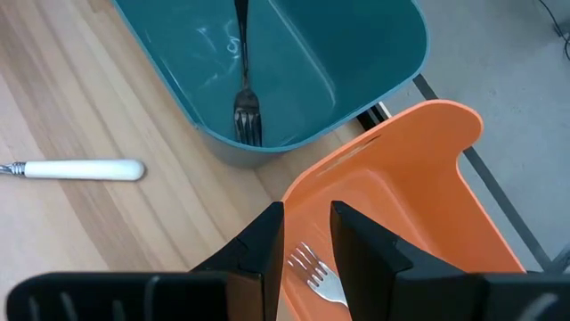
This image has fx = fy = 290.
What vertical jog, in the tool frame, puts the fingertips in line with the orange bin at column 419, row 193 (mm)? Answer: It's 70 millimetres down.
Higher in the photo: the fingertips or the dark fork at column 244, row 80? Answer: The dark fork at column 244, row 80 is higher in the photo.
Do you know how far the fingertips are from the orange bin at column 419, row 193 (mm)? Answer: Looks like 207 millimetres.
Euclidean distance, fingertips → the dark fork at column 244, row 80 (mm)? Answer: It measures 214 millimetres.
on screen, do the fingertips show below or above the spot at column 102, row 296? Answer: In the photo, the fingertips are above the spot at column 102, row 296.
